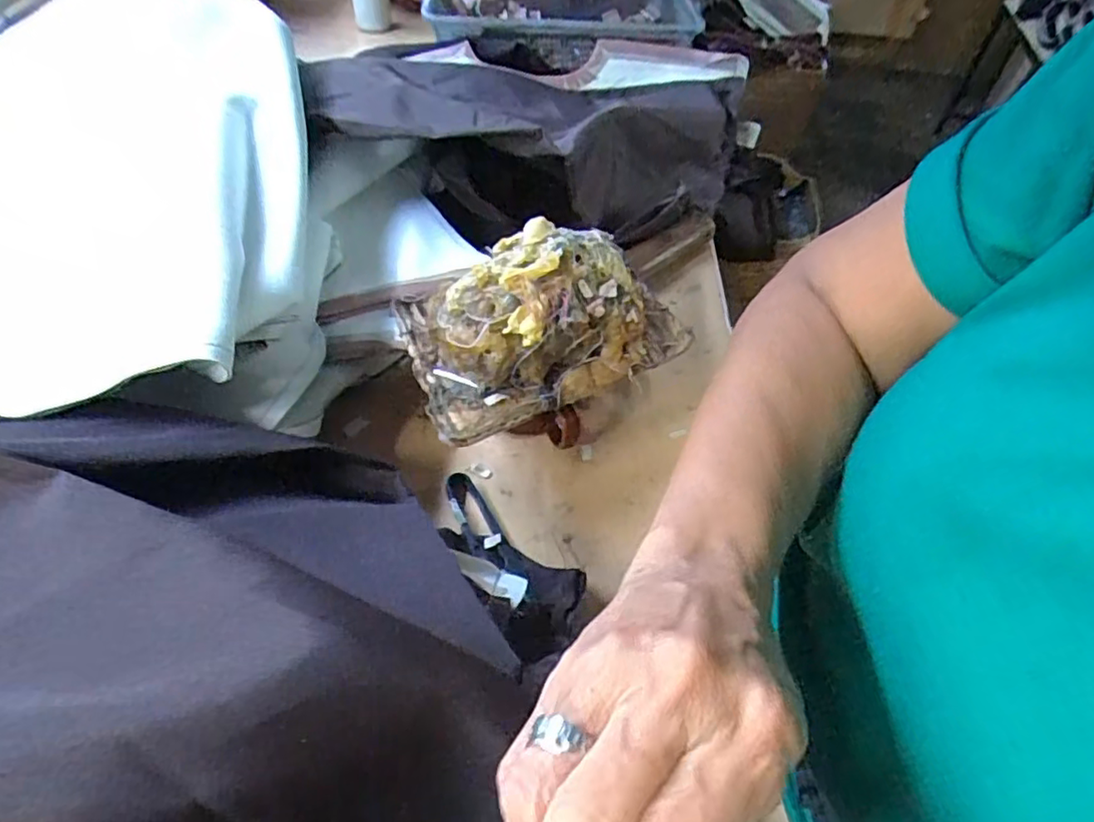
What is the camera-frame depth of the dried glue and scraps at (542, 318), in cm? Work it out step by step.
Opposite edges: (430, 419), (663, 303)
True span across the view ≈ 14.8 cm
Apparent span = √((663 - 430)² + (419 - 303)²) = 260 px
Focal length ≈ 640 px
Distance from the camera = focal length · true span / apparent span = 640 · 14.8 / 260 = 36.4 cm
